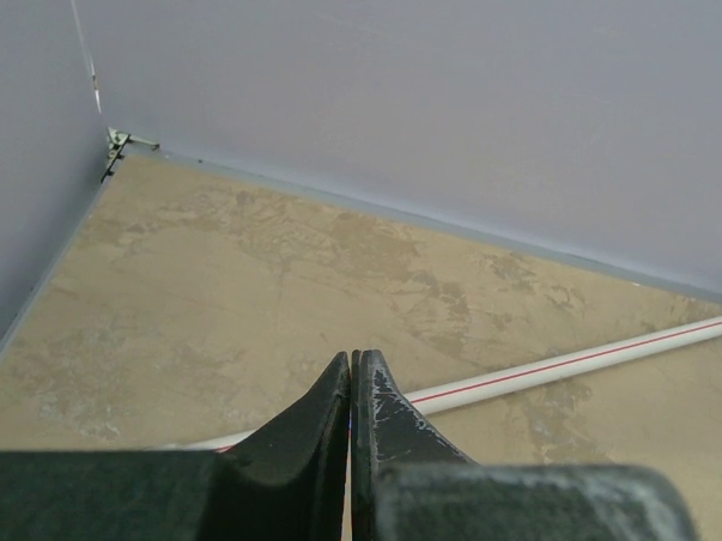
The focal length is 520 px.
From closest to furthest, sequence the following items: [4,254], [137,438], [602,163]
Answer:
[137,438] < [4,254] < [602,163]

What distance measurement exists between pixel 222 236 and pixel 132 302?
123 millimetres

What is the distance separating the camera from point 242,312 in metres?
0.553

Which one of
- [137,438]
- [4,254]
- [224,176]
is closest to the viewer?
[137,438]

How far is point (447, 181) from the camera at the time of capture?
63.6 centimetres

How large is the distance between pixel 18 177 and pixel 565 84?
0.543m

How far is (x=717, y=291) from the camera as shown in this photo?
2.355 feet

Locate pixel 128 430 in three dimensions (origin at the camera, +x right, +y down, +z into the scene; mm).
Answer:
(-207, 143, 466)

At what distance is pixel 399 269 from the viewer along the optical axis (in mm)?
627

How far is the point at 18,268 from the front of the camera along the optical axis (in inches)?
20.84

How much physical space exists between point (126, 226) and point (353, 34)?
32.3cm

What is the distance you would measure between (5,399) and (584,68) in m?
0.612

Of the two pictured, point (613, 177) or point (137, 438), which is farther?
point (613, 177)

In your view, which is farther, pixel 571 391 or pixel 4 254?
pixel 571 391

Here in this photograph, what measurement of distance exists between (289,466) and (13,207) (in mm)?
555

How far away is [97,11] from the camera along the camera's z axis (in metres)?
0.530

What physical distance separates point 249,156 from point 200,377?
289 mm

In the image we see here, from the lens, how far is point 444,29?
48.0cm

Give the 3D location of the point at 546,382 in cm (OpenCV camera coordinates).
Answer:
(21.2, 12.8, 57.4)

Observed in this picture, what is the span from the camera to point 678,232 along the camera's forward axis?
642 millimetres

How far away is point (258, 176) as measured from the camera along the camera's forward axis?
0.664 metres

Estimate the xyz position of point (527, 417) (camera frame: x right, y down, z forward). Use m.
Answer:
(0.182, 0.160, 0.549)

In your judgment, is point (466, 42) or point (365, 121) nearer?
point (466, 42)
